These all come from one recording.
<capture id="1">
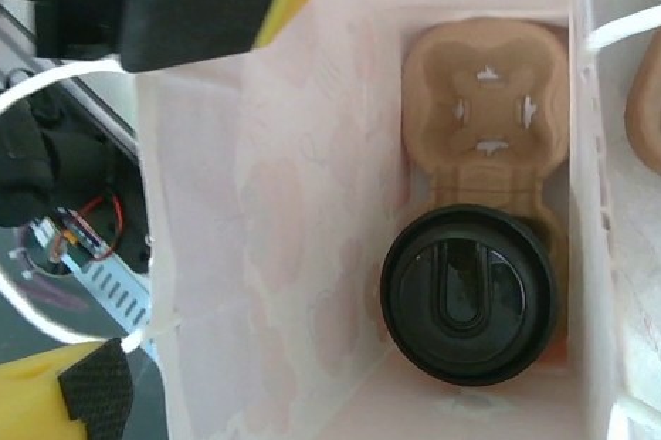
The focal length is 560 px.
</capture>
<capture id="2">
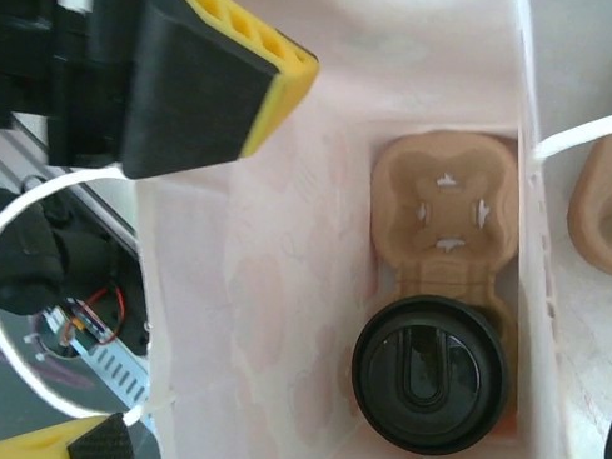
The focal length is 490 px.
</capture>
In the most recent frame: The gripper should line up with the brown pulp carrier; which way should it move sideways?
Right.

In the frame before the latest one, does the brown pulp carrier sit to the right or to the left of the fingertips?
Right.

